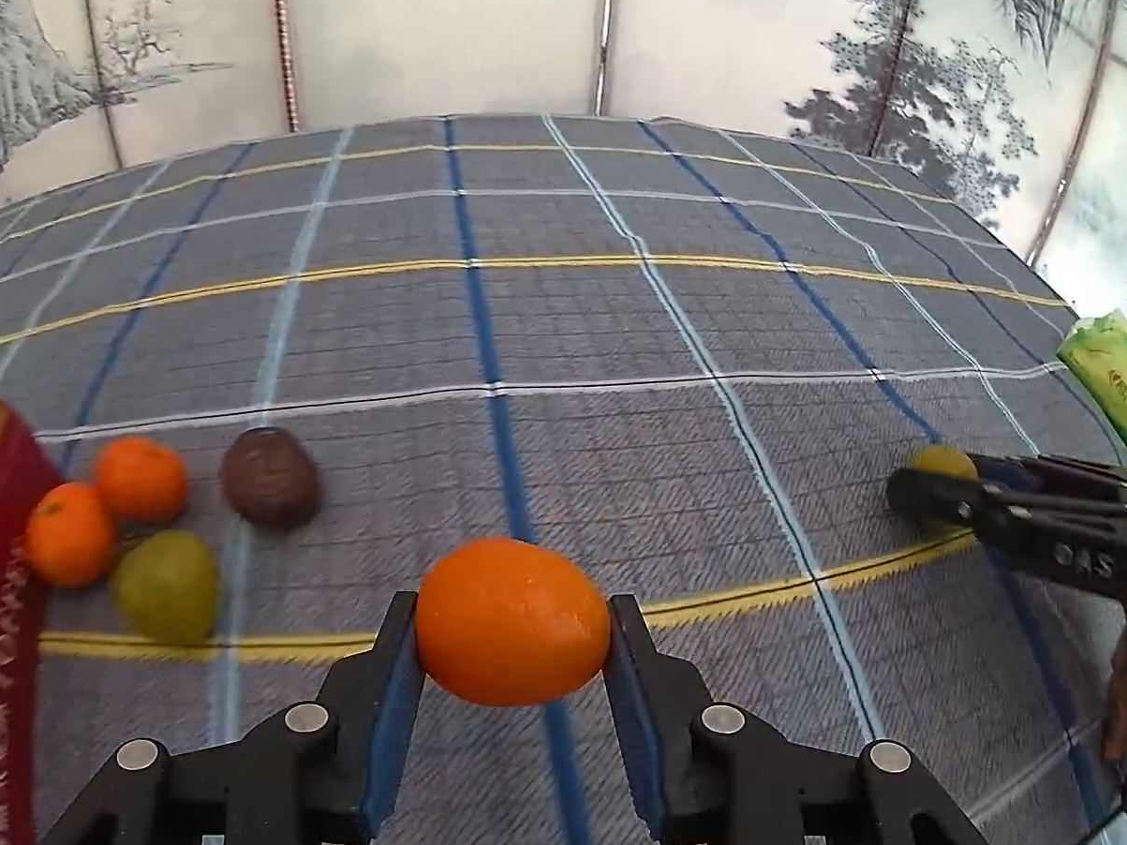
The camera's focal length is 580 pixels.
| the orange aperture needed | 3.7 centimetres |
